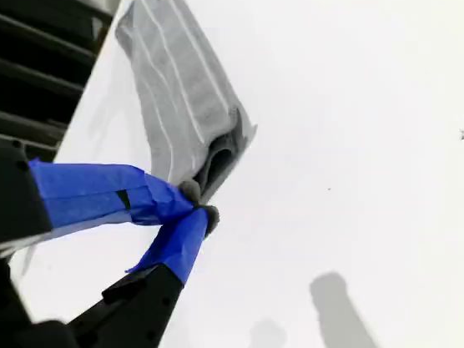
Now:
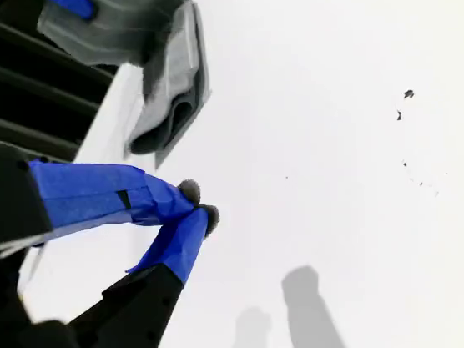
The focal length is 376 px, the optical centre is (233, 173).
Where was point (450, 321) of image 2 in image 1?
out of view
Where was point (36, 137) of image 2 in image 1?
[25, 121]
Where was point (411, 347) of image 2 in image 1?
out of view
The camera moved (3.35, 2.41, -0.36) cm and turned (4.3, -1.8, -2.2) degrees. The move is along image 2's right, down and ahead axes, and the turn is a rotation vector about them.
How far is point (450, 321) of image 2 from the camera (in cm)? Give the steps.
Match in image 1: out of view, so can't triangulate
Depth by eye ≈ 10.9 cm
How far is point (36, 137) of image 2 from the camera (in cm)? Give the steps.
Match in image 1: (25, 121)
Lens distortion: small
Without the rotation = (25, 121) rotated by (-4.3, 1.8, 2.2) degrees = (43, 143)
Disparity in x = 43 - 36 = 7 px, too small to triangulate
Depth by eye ≈ 167.3 cm
